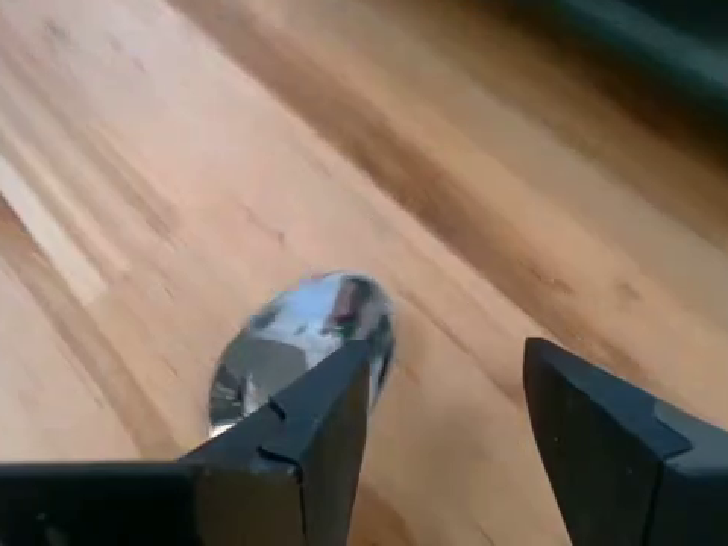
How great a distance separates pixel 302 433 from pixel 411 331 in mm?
70

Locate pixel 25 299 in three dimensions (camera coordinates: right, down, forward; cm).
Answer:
(-11.0, 0.9, 16.8)

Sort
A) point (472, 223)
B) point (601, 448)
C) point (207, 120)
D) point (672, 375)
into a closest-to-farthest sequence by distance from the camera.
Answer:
point (601, 448)
point (672, 375)
point (472, 223)
point (207, 120)

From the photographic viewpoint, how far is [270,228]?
0.499 ft

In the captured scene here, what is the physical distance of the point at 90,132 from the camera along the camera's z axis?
18.3cm

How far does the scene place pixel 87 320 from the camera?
0.521 feet

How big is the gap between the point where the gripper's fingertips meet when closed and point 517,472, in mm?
34

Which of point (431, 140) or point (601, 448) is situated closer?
point (601, 448)

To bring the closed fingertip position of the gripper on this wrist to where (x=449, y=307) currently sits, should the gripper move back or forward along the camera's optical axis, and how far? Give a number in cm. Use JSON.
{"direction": "forward", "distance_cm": 2.2}

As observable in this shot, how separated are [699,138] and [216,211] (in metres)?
0.143

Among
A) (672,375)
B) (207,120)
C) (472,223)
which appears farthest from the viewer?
(207,120)

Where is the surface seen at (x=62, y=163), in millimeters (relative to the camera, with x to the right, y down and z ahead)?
(-106, -39, 182)

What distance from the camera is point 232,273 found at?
151 mm

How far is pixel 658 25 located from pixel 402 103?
7.8 cm

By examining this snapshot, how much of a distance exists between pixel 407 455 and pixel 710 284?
3.42 inches

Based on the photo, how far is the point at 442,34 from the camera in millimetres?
157

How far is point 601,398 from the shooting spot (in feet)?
0.237

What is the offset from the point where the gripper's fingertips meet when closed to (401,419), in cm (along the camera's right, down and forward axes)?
(-1.0, 1.8, 1.7)

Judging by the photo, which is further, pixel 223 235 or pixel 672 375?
pixel 223 235

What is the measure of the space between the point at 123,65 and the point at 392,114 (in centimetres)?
10.8

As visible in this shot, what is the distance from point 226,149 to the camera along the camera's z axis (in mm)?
166

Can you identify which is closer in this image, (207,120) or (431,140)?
(431,140)

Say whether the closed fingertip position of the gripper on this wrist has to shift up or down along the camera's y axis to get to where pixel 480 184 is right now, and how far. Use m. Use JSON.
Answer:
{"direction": "up", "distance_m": 0.044}

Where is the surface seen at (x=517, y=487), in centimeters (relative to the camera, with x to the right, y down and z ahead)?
(3.7, 5.1, 11.3)

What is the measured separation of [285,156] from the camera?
159mm

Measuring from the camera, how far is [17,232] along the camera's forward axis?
0.581 feet

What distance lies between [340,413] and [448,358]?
57 mm
